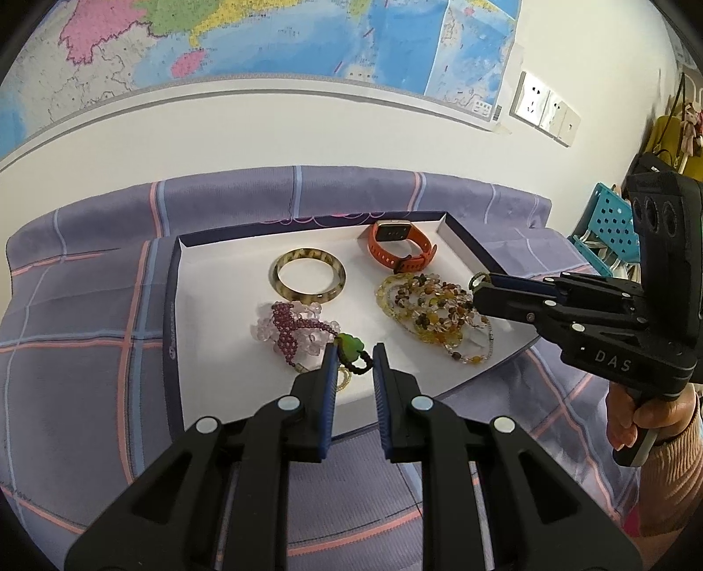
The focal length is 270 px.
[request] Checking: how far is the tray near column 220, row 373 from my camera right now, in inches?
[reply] 6.2 in
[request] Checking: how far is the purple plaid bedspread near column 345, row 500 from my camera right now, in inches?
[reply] 4.7 in
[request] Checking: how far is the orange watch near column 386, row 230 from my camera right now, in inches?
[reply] 11.1 in
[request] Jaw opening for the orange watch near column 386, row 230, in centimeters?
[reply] 6.8 cm
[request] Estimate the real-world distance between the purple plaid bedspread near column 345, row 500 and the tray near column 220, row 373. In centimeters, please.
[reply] 11.2 cm
